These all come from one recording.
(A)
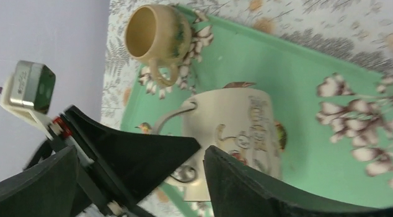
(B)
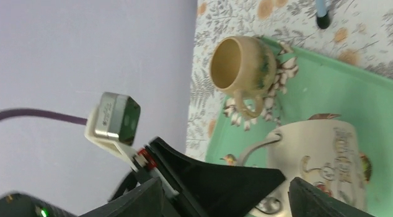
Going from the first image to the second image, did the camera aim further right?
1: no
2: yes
1
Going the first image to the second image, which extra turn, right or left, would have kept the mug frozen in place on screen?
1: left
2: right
2
